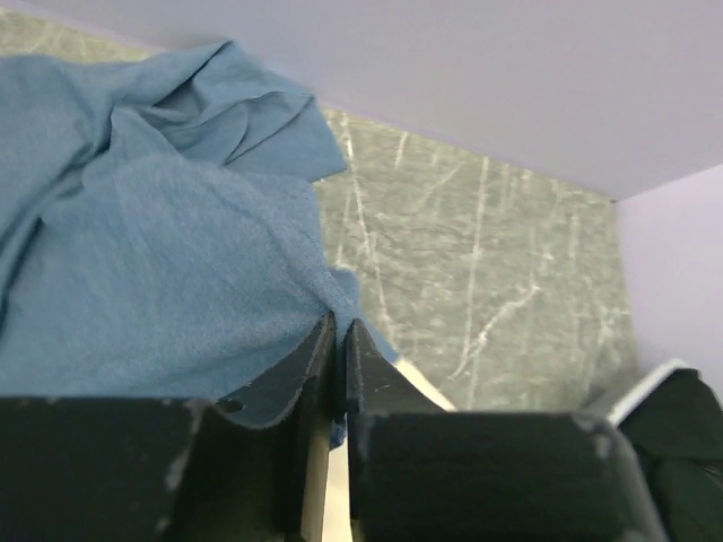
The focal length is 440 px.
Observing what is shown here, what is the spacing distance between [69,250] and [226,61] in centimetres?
23.6

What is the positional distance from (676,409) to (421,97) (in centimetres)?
50.7

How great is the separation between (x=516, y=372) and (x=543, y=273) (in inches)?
6.63

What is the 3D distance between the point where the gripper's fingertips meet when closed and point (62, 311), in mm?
262

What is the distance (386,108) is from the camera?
1.793 feet

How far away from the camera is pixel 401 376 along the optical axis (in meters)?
0.094

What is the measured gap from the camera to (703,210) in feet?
2.374

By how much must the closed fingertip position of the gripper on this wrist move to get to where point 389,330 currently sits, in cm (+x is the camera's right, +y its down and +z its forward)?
(4.0, 4.7, 36.1)

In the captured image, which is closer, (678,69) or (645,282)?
(678,69)

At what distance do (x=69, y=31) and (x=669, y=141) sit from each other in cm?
75.6

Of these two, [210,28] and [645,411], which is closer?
[210,28]

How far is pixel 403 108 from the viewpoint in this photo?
1.797ft

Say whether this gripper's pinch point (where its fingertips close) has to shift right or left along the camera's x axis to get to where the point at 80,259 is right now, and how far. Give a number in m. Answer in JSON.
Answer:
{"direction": "left", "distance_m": 0.199}

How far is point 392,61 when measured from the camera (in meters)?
0.468

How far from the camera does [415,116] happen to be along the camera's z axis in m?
0.564

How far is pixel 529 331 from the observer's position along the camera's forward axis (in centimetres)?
63.1

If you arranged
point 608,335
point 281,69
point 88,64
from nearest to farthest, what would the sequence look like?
point 88,64, point 281,69, point 608,335

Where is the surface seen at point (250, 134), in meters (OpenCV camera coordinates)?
(-0.111, -0.140, 0.445)

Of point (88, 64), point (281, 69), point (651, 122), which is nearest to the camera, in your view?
point (88, 64)

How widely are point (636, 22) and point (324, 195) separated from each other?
1.159ft

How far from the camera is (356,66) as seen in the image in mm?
472

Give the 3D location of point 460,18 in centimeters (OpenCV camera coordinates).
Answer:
(9.5, -24.1, 41.4)

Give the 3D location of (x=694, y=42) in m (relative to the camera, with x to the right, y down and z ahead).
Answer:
(0.343, -0.238, 0.449)

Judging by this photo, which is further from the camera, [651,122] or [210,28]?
[651,122]

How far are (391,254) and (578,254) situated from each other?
38.7cm

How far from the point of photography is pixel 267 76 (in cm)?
46.3

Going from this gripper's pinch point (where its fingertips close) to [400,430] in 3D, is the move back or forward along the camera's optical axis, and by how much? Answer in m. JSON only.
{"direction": "back", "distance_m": 0.117}
